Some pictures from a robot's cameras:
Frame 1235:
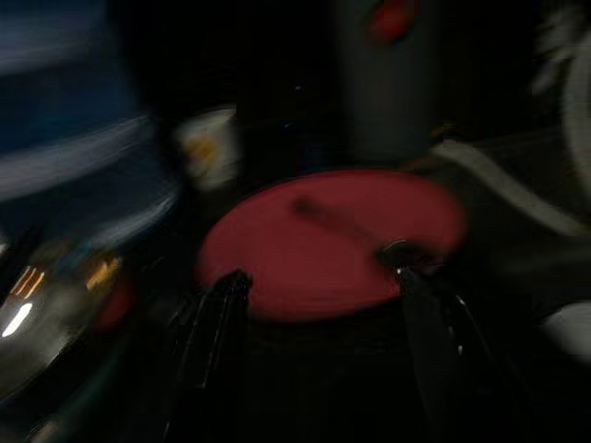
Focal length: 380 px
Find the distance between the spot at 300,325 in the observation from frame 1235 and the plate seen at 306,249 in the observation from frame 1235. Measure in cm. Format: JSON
{"result_cm": 9.3}
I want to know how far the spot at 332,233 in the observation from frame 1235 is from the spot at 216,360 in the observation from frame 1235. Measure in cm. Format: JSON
{"result_cm": 27.5}
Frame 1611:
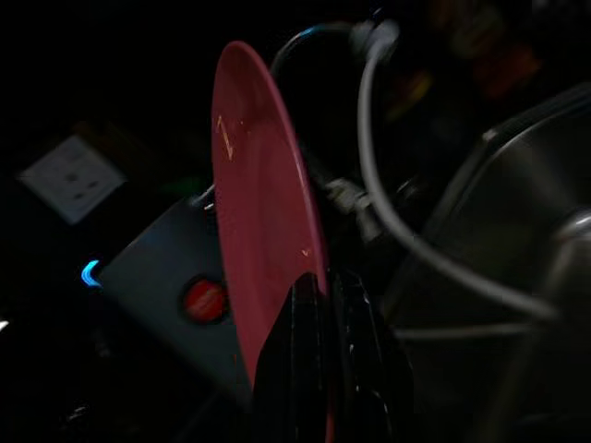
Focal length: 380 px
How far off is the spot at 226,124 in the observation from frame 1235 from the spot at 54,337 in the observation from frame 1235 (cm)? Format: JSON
{"result_cm": 34.1}
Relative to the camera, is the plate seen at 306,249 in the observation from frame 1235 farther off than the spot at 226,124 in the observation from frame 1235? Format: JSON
{"result": false}
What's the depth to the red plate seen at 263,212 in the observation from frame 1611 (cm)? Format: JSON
{"result_cm": 20.2}
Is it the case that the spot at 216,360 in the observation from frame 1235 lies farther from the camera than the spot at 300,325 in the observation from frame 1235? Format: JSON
{"result": false}
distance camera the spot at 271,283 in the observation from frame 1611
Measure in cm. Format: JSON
{"result_cm": 20.3}
